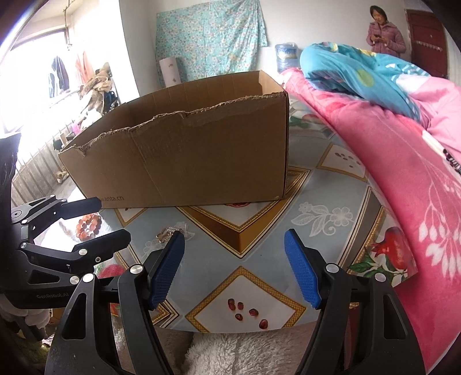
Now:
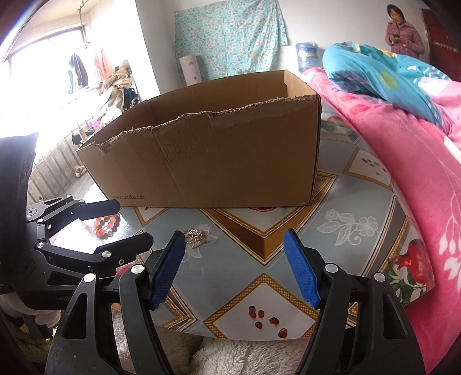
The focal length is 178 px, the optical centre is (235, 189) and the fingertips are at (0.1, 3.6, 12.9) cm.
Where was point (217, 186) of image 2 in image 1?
[192, 184]
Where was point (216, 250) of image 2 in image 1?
[194, 246]
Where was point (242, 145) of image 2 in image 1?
[213, 142]
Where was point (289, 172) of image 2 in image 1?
[260, 167]
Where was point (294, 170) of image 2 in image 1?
[264, 165]
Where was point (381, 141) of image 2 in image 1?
[356, 136]
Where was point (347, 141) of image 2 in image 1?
[321, 137]
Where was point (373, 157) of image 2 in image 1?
[347, 151]
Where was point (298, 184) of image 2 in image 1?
[269, 179]
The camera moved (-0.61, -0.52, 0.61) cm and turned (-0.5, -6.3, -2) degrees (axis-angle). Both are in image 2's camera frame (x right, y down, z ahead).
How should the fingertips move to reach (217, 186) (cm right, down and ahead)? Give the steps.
Same point in image 1: (192, 184)
Lens distortion: small
With the camera's turn undone = (192, 184) rotated by (0.5, 6.3, 2) degrees = (212, 181)
Disparity in x = 212 − 217 = -5 px, too small to triangulate
Depth ≈ 17.4 cm
Right of the camera = (x − centre x) × depth ÷ focal length = (217 − 235) × 17.4 ÷ 178 = -1.8 cm
Down from the camera = (y − centre y) × depth ÷ focal length = (186 − 189) × 17.4 ÷ 178 = -0.3 cm
From the fingertips = (right, down, depth) − fingertips = (-1.8, -0.3, 17.4) − (0.1, 3.6, 12.9) = (-1.9, -3.9, 4.5) cm
Would the fingertips close on that exact spot? no
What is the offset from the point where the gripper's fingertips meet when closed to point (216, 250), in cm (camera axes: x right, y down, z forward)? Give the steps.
Same point in image 1: (194, 246)
Lens distortion: small
With the camera's turn undone = (194, 246) rotated by (0.5, 6.3, 2) degrees = (212, 242)
Disparity in y = 242 − 250 = -8 px, too small to triangulate
Depth ≈ 16.0 cm
Right of the camera ≈ -1.8 cm
Down from the camera ≈ 5.8 cm
From the fingertips = (right, down, depth) − fingertips = (-1.8, 5.8, 16.0) − (0.1, 3.6, 12.9) = (-1.9, 2.2, 3.1) cm
Would the fingertips close on that exact spot? no
